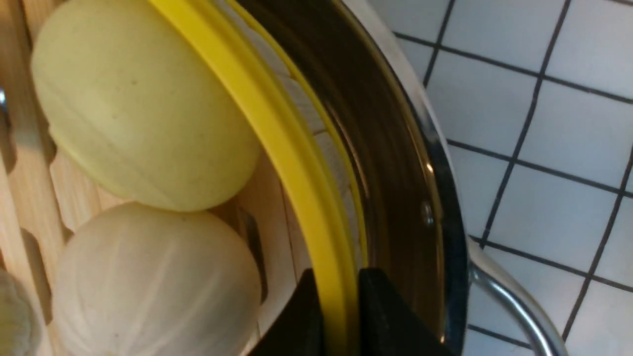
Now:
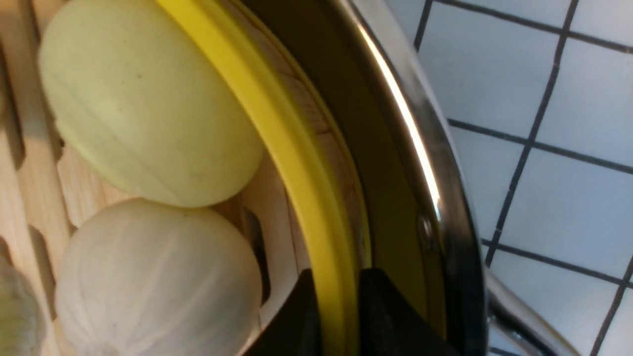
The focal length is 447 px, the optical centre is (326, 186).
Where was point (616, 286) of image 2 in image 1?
[583, 278]
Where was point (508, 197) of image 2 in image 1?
[496, 203]
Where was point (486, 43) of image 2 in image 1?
[480, 82]
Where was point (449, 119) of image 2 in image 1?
[447, 139]
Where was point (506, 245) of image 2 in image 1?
[493, 243]
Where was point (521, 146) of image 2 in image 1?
[506, 162]
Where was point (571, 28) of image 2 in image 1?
[546, 73]
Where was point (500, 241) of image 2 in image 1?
[488, 239]
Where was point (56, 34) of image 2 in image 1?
moved
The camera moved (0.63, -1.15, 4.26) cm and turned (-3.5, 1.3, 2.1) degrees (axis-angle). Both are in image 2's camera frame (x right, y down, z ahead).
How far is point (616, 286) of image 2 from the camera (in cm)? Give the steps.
In image 1: (583, 278)
Lens distortion: small
With the camera's turn undone = (583, 278) rotated by (3.5, -1.3, -2.1) degrees = (570, 240)
Parallax in x = 570 - 616 = -46 px
Pixels from centre = 570 - 326 = 244 px
Depth = (focal length * move right - pixels from centre * move ahead) / parallax = (447 * 0.63 - 244 * 4.26) / (-46) = (281.61 - 1039.44) / (-46) = -757.83 / (-46) = 16.5 cm
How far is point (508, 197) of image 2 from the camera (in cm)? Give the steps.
In image 1: (496, 203)
Lens distortion: small
With the camera's turn undone = (496, 203) rotated by (3.5, -1.3, -2.1) degrees = (484, 170)
Parallax in y = 170 - 197 = -27 px
Pixels from centre = 170 - 186 = -16 px
Depth = (focal length * move down - pixels from centre * move ahead) / parallax = (447 * (-1.15) - (-16) * 4.26) / (-27) = (-514.05 - (-68.16)) / (-27) = -445.89 / (-27) = 16.5 cm
